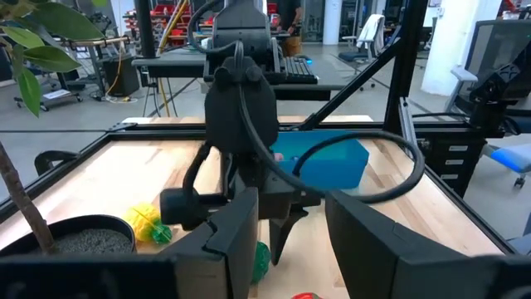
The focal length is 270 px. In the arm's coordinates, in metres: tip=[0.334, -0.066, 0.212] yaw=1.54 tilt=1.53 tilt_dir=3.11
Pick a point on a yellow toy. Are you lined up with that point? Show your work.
Yellow toy: at (146, 220)
Spot straight below the gripper: below the picture
Error right in the picture: about -0.198 m
Error up in the picture: about 0.255 m
Picture right, in the arm's axes = (cos(yaw), sin(yaw)) = (cos(1.54), sin(1.54)) = (0.031, 1.000)
Picture up, in the arm's axes = (-sin(yaw), cos(yaw)) = (-1.000, 0.031)
Move = error right * picture right + error up * picture up = -0.198 * (0.031, 1.000) + 0.255 * (-1.000, 0.031) = (-0.261, -0.190) m
Goal = tip + move = (0.334, -0.066) + (-0.261, -0.190) = (0.073, -0.256) m
Distance to move = sqrt((-0.261)^2 + (-0.190)^2) = 0.323 m
Lined up (within 0.02 m)? 0.323 >= 0.02, so no
